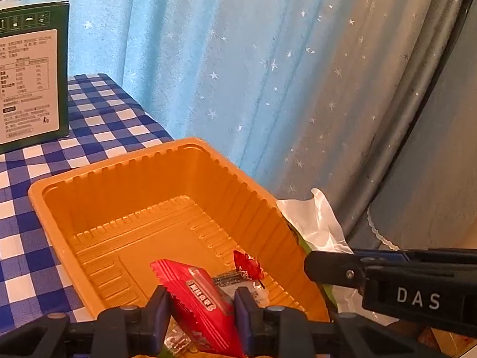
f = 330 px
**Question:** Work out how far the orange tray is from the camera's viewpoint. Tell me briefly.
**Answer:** Approximately 394 mm.

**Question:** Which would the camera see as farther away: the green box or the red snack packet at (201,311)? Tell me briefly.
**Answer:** That would be the green box.

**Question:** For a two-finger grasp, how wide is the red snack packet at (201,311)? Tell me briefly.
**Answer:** Maybe 22 mm.

